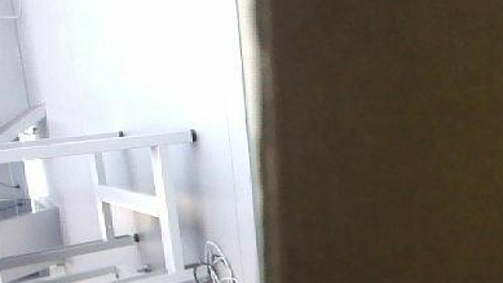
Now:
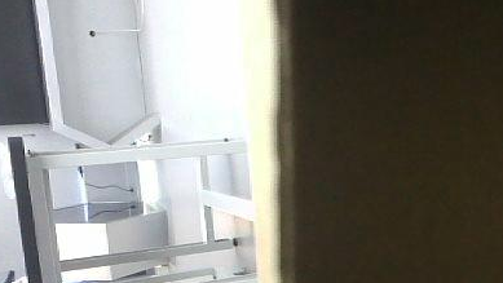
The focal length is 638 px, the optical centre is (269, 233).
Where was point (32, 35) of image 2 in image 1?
out of view
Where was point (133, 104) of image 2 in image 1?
[15, 96]
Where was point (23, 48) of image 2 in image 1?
out of view
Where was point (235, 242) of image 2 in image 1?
[137, 238]
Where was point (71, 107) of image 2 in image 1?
out of view
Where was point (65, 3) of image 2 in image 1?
out of view
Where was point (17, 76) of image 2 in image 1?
out of view
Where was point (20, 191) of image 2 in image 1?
out of view
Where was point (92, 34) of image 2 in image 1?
out of view
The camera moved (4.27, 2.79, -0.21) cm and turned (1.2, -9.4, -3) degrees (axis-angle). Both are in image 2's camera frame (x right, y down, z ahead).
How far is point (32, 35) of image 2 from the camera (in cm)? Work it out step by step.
Same point in image 1: out of view, so can't triangulate
Depth by eye ≈ 437.5 cm
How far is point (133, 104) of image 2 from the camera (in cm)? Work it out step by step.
Same point in image 1: (15, 96)
Lens distortion: small
Corrected for the turn = (15, 96) rotated by (-1.2, 9.4, 3) degrees = (137, 106)
Shift in x = 137 - 133 = 4 px, too small to triangulate
Depth by eye ≈ 456.6 cm
